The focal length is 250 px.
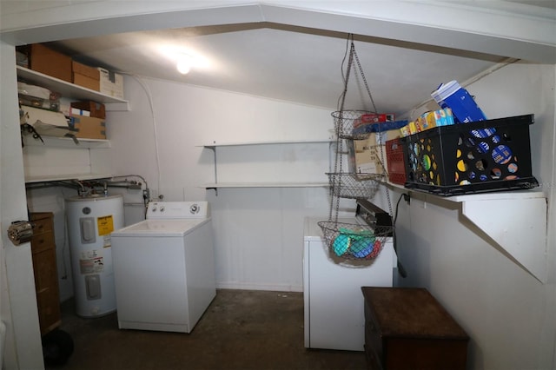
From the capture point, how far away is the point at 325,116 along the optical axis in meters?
2.61

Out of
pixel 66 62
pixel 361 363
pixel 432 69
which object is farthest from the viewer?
pixel 66 62

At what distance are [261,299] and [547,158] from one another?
249 cm

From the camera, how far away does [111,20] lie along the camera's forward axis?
2.85ft

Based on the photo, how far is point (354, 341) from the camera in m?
1.85

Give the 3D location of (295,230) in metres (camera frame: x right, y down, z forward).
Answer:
(0.19, 0.50, 2.76)

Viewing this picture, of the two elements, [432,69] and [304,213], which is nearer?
[432,69]

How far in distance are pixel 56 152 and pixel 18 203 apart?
1.86m

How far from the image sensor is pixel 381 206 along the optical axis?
2.61 m

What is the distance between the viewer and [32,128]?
2.07m

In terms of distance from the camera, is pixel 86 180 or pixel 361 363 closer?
pixel 361 363

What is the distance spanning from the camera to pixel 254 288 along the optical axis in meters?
2.85

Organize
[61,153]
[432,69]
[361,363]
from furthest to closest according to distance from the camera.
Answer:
1. [61,153]
2. [361,363]
3. [432,69]

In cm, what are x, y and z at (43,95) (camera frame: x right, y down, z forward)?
(-193, -74, 208)

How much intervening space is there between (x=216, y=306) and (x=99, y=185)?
75.1 inches

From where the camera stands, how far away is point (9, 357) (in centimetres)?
113

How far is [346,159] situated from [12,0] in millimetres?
2414

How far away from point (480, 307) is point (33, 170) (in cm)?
355

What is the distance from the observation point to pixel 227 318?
7.75 ft

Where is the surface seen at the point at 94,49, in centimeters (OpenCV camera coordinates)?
(-159, -117, 217)

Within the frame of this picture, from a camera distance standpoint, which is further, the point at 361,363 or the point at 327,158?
the point at 327,158

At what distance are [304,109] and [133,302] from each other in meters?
2.41

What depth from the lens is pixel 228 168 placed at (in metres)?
2.82
